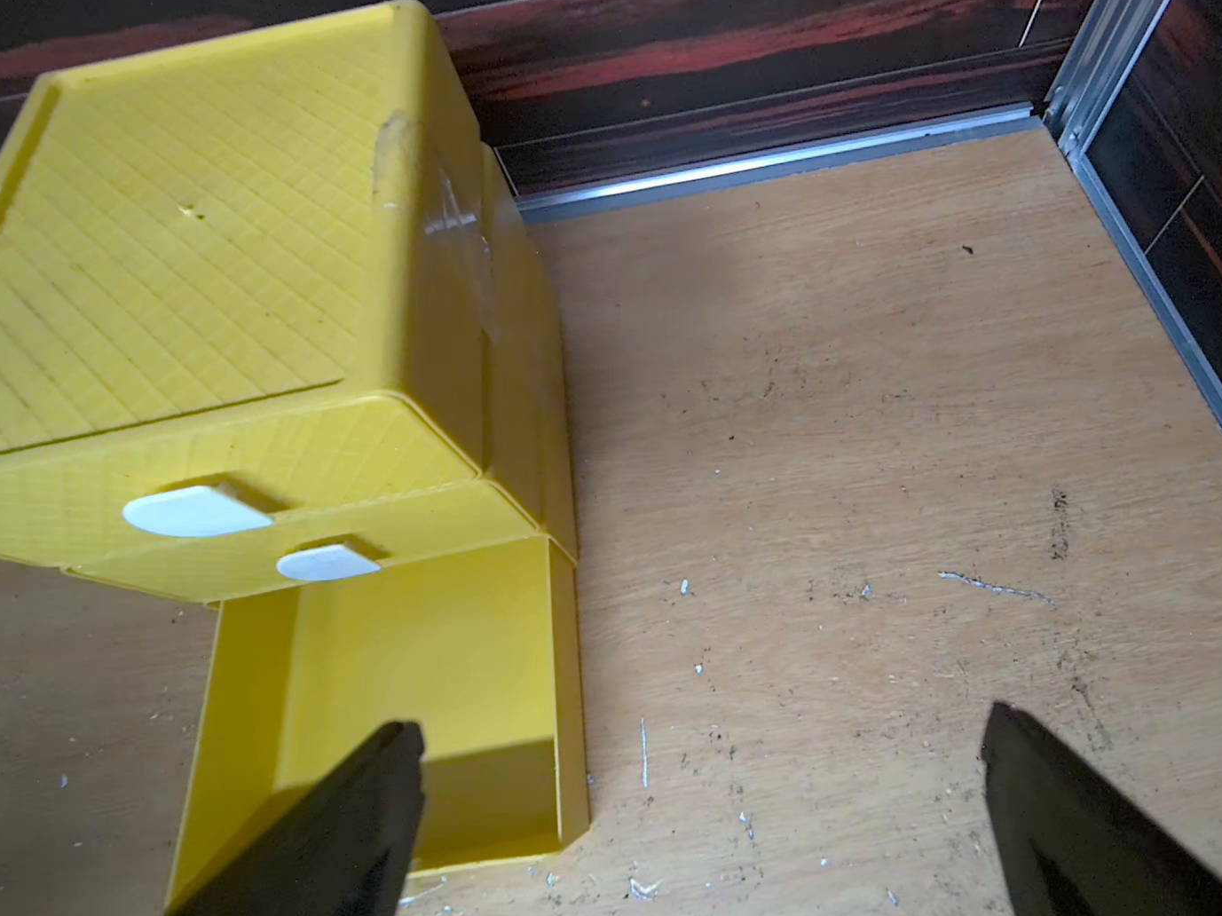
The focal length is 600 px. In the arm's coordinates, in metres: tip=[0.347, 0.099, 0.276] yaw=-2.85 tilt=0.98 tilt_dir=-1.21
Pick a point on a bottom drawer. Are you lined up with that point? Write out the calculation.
Bottom drawer: pixel (445, 641)
Where the gripper would land if lowered straight down: (740, 766)
Gap right in the image ≈ -0.180 m
Gap up in the image ≈ 0.060 m
Image right, in the arm's axes = (cos(yaw), sin(yaw)) = (cos(-2.85), sin(-2.85)) = (-0.958, -0.287)
Image up, in the arm's axes = (-sin(yaw), cos(yaw)) = (0.287, -0.958)
Move = gap right · image right + gap up · image up = -0.180 · (-0.958, -0.287) + 0.060 · (0.287, -0.958) = (0.190, -0.006) m
New position = tip + move = (0.347, 0.099) + (0.190, -0.006) = (0.537, 0.093) m
Distance to move = √(0.190² + (-0.006)²) = 0.190 m
Lined up (within 0.02 m)? 0.190 ≥ 0.02, so no
